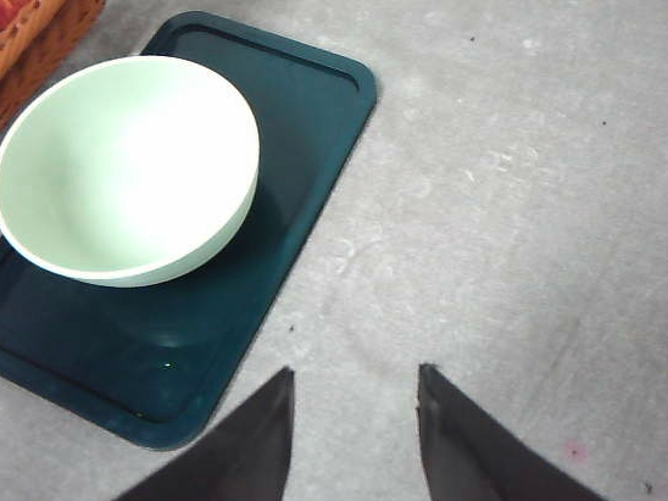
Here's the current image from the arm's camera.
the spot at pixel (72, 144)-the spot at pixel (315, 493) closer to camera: the spot at pixel (315, 493)
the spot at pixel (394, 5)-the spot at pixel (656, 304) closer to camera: the spot at pixel (656, 304)
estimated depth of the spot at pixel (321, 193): 33.5 cm
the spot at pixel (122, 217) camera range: 33.1 cm
